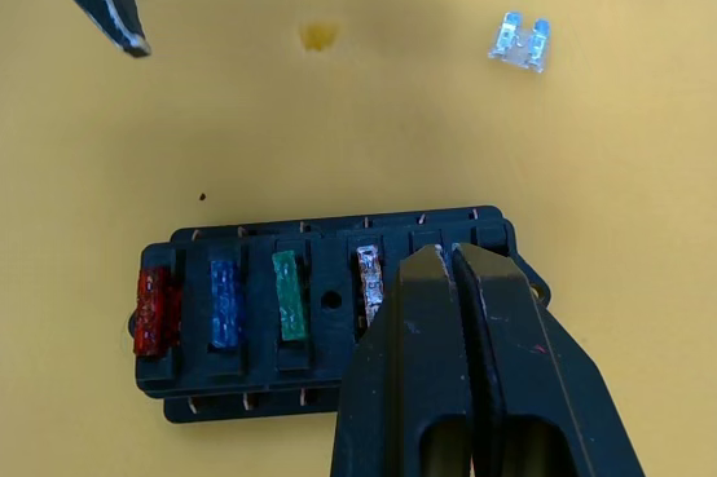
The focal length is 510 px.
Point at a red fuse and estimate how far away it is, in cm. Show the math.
Pixel: (154, 335)
Opposite edges: (155, 355), (159, 266)
Span in pixels = sqrt((159 - 155)^2 + (355 - 266)^2) = 89 px
Actual span: about 2.1 cm
Distance = focal length * actual span / span in pixels = 510 * 2.1 / 89 = 12.0 cm
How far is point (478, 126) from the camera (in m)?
0.159
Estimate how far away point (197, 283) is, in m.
0.121
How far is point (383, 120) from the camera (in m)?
0.159
